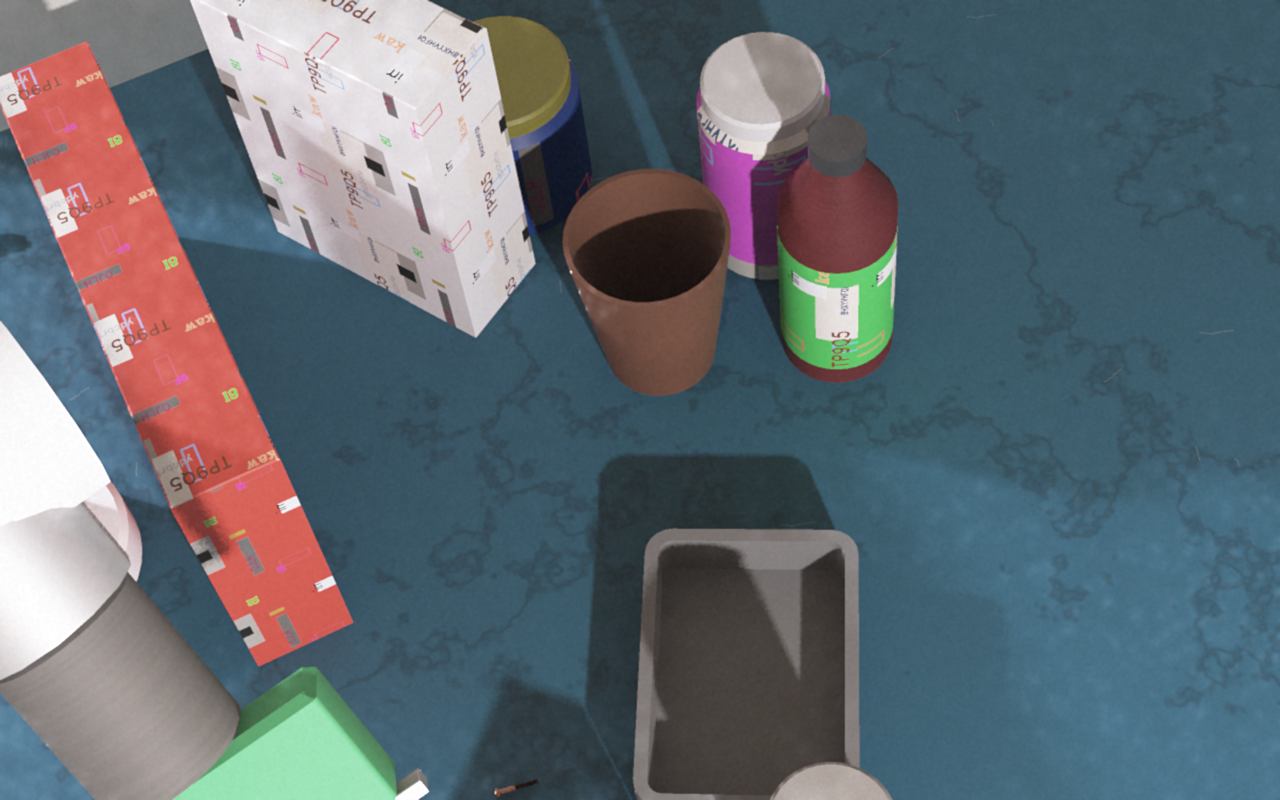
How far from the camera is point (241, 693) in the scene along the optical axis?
3.827 ft

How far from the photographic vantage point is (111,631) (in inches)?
27.84

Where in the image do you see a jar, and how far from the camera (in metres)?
[757, 135], 1.158 metres

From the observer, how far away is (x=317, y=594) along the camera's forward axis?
114.1 centimetres

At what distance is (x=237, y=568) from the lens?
108.5 cm

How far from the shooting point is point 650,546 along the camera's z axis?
1.15m

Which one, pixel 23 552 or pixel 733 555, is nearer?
pixel 23 552

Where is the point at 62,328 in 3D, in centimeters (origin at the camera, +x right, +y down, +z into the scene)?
(-34.8, -4.3, 129.9)

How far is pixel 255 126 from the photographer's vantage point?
122.0 cm

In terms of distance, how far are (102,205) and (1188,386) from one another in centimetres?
60.4

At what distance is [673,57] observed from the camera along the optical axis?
1371mm

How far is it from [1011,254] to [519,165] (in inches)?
11.61

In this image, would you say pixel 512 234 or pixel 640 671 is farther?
pixel 512 234

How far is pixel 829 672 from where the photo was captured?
45.01 inches

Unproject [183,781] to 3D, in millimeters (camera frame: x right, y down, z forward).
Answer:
(-152, 127, 719)

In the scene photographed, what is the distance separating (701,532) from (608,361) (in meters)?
0.14

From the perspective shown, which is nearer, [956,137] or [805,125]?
[805,125]

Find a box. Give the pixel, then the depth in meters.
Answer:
(170, 357), 1.060 meters

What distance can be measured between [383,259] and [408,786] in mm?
554
